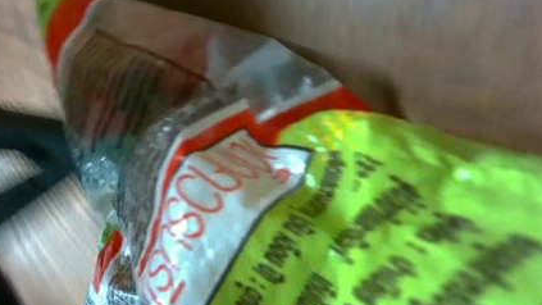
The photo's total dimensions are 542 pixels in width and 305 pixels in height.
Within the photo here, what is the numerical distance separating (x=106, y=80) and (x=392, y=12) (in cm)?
6.2

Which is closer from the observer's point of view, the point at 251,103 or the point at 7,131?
the point at 251,103

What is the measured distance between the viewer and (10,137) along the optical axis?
0.331 feet

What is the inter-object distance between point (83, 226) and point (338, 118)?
15.6cm

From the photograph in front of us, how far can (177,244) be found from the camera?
69 millimetres

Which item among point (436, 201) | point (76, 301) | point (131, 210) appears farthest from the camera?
point (76, 301)

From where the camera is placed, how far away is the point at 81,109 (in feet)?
0.311

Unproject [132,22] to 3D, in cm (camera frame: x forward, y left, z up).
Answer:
(9.4, 3.3, 3.1)

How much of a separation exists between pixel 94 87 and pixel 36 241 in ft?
0.676

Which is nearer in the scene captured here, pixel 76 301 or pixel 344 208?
pixel 344 208

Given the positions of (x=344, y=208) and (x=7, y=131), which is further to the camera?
(x=7, y=131)

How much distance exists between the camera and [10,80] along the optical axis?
201 mm

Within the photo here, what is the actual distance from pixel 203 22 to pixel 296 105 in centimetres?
3.0

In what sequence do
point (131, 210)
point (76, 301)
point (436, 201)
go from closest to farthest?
point (436, 201) → point (131, 210) → point (76, 301)

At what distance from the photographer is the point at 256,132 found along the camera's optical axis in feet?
0.239

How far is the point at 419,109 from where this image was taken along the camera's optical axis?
0.214 ft

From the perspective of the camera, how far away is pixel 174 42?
0.087 meters

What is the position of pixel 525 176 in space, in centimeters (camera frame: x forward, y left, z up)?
(5.5, -3.1, -0.3)

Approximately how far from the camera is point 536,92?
55 millimetres

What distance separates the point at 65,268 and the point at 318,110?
0.207m

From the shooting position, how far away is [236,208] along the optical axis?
0.066 m

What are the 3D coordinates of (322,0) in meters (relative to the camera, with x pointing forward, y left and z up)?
(0.071, -0.009, 0.026)

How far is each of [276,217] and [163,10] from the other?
0.057m
